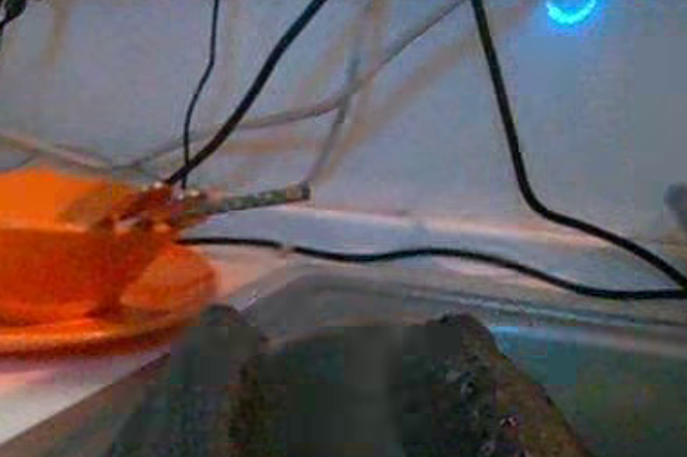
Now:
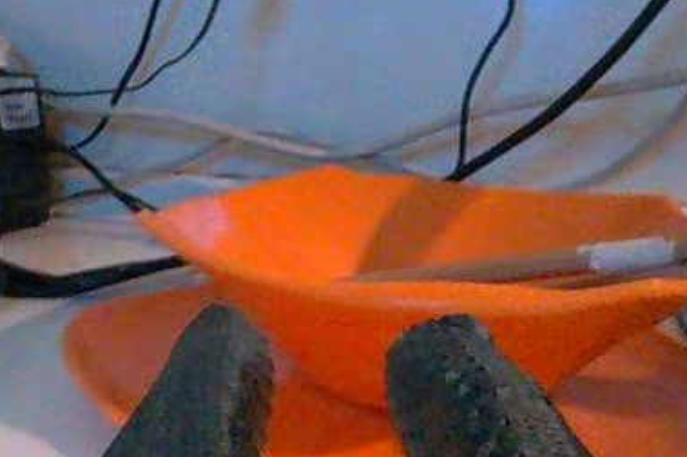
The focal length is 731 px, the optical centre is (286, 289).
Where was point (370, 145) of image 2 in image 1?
[134, 158]
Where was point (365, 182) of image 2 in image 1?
[58, 180]
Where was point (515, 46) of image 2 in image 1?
[220, 86]
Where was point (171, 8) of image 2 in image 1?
out of view
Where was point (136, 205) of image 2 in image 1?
out of view
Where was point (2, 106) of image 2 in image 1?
out of view
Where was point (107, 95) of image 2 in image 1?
out of view
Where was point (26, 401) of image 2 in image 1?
out of view
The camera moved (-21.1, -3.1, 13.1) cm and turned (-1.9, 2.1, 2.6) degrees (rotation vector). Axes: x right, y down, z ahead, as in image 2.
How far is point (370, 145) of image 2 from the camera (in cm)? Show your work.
Same point in image 1: (134, 158)
Lens distortion: small
Without the rotation = (134, 158) rotated by (1.9, -2.1, -2.6) degrees = (98, 139)
Shift in x = 98 − 370 = -272 px
Pixels from centre = 98 − 286 = -188 px
Depth = (focal length × move right − pixels from centre × move ahead) / shift = (731 × (-21.1) − (-188) × 13.1) / (-272) = (-15424.1 − (-2462.8)) / (-272) = -12961.3 / (-272) = 47.7 cm
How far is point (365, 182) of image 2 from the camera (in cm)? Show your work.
Same point in image 1: (58, 180)
Lens distortion: small
Without the rotation = (58, 180) rotated by (1.9, -2.1, -2.6) degrees = (22, 165)
Shift in x = 22 − 365 = -343 px
Pixels from centre = 22 − 286 = -264 px
Depth = (focal length × move right − pixels from centre × move ahead) / shift = (731 × (-21.1) − (-264) × 13.1) / (-343) = (-15424.1 − (-3458.4)) / (-343) = -11965.7 / (-343) = 34.9 cm
